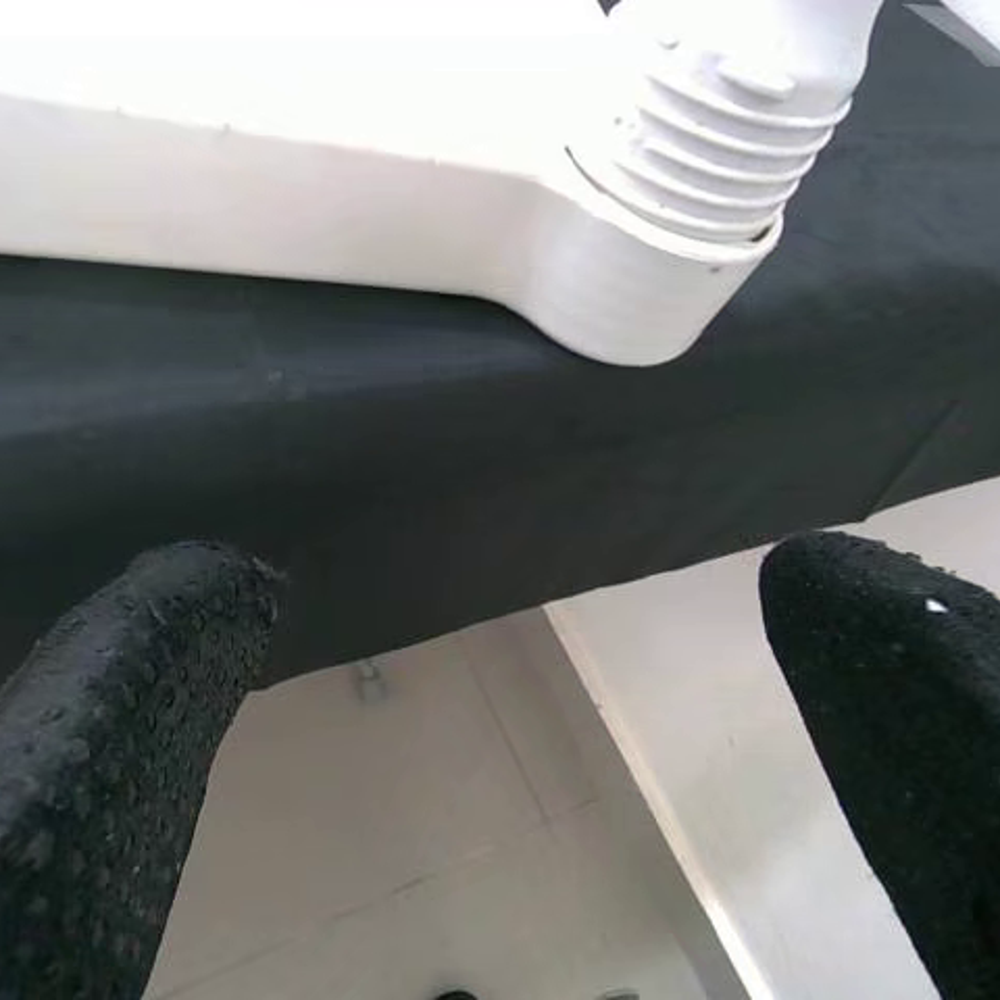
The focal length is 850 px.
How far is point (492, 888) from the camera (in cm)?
81.7
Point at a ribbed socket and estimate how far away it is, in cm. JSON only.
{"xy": [701, 159], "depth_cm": 16.5}
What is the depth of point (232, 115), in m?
0.162
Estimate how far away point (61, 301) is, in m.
0.173
